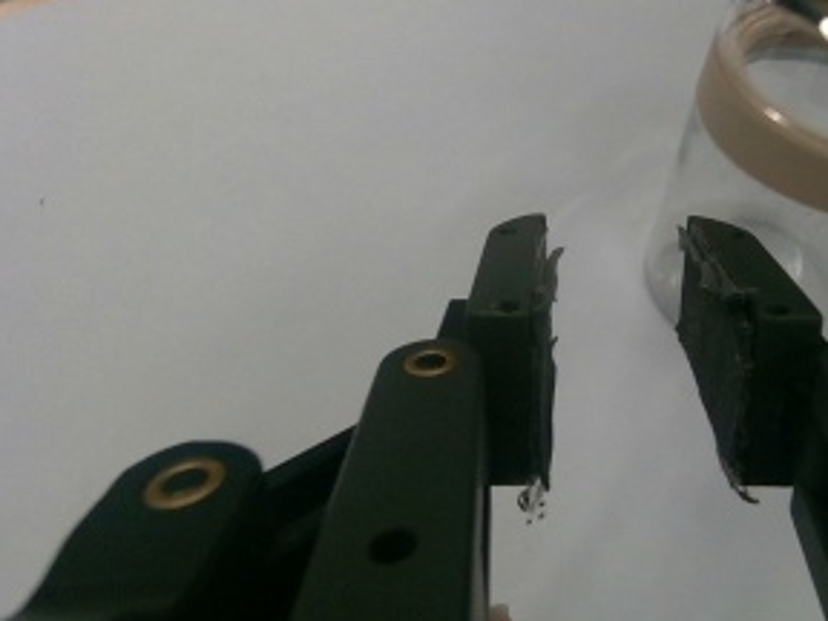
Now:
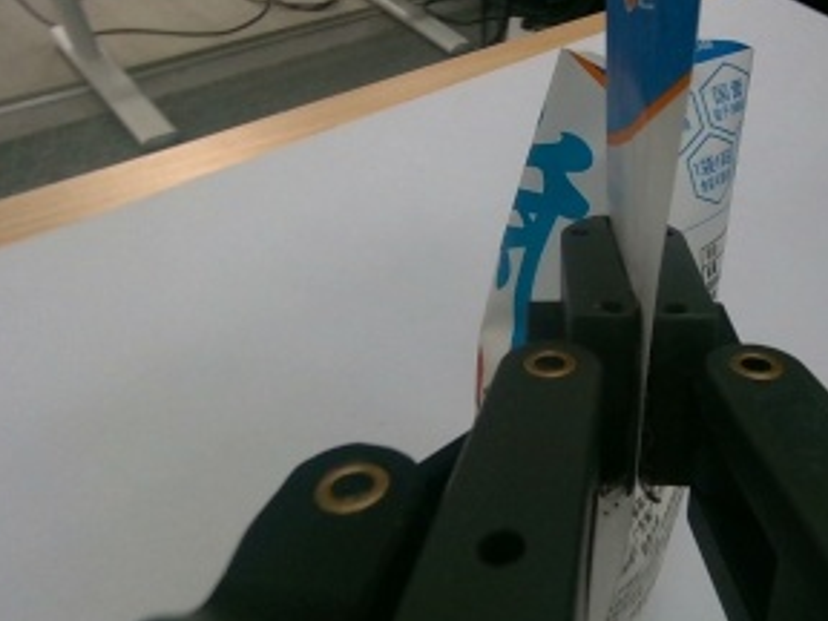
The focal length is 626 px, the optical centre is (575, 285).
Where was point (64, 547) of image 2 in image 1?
out of view
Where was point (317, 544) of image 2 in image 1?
on the gripper
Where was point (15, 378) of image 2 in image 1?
out of view
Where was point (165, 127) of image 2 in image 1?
out of view
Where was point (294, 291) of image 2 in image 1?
out of view
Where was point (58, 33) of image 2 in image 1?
out of view
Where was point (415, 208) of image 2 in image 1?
out of view
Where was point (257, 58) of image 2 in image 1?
hidden
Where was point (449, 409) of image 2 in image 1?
out of view
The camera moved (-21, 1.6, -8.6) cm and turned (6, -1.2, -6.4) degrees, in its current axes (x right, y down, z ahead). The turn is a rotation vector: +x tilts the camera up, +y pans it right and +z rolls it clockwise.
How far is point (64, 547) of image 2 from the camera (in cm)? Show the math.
In image 1: out of view, so can't triangulate
Estimated depth ≈ 17.3 cm
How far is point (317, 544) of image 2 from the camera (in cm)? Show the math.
In image 1: it moves with the camera, so can't triangulate
Estimated depth ≈ 5.4 cm
